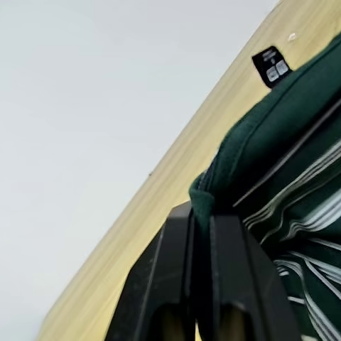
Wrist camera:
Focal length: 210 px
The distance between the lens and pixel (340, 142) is 0.09 metres.
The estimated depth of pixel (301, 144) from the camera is 0.08 metres.
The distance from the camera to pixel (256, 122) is 0.07 metres.
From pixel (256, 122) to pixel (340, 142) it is 0.05 metres.
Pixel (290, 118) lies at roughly 0.07 metres from the camera.
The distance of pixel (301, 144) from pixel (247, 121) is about 0.03 metres.
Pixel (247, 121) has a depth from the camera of 0.08 metres.
